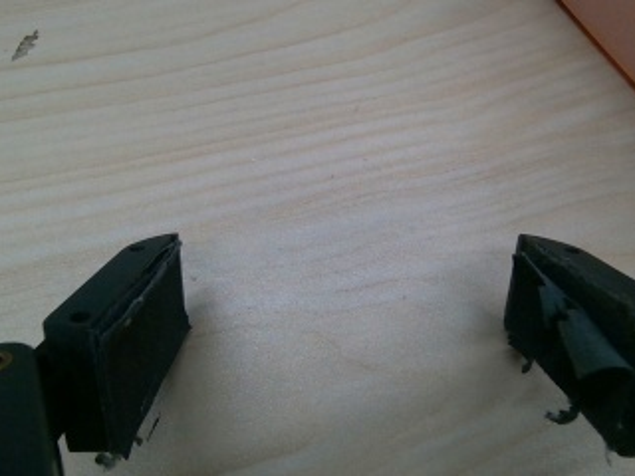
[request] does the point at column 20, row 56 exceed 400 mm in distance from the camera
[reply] No.
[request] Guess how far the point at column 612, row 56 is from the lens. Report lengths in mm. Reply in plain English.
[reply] It's about 187 mm away.
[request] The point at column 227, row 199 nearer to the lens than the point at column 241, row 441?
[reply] No.
